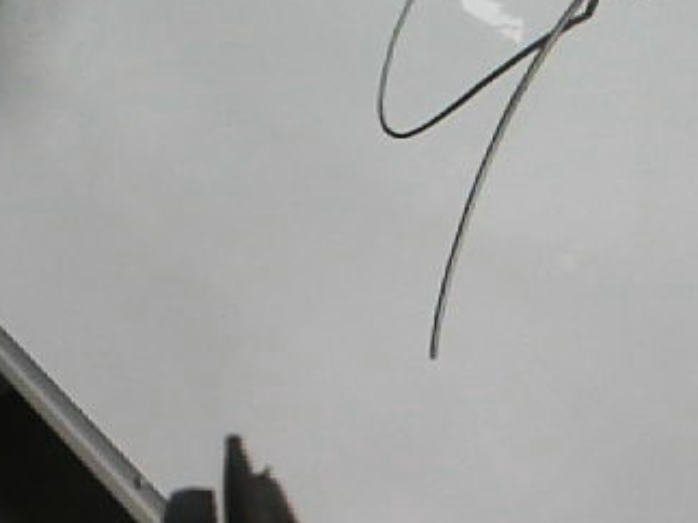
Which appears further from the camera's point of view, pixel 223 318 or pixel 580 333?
pixel 223 318

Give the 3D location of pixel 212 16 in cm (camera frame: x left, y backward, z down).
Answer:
(6.2, -48.7, -11.3)

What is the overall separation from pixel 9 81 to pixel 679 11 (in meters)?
0.34

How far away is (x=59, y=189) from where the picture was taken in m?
0.53

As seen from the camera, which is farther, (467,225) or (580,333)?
(467,225)

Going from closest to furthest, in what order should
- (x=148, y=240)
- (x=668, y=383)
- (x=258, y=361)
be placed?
1. (x=668, y=383)
2. (x=258, y=361)
3. (x=148, y=240)

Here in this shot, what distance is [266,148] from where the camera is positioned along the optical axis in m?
0.47

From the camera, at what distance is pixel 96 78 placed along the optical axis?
52.1 cm

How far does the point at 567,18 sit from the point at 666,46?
38mm

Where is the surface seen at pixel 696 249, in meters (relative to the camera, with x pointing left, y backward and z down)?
(-0.113, -0.370, -0.004)

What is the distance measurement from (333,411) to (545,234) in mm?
111

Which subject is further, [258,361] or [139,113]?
[139,113]

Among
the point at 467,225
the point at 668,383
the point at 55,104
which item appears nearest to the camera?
the point at 668,383

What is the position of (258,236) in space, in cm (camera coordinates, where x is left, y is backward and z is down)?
(3.9, -46.4, -1.1)

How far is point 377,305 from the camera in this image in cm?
43.1

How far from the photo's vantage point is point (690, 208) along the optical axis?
1.221 feet

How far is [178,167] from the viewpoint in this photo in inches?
19.29

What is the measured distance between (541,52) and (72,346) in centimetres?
26.2

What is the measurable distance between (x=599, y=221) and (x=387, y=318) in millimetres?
90

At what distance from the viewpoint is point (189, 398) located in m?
0.48

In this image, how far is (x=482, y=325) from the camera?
1.336 ft

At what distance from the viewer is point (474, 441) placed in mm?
405
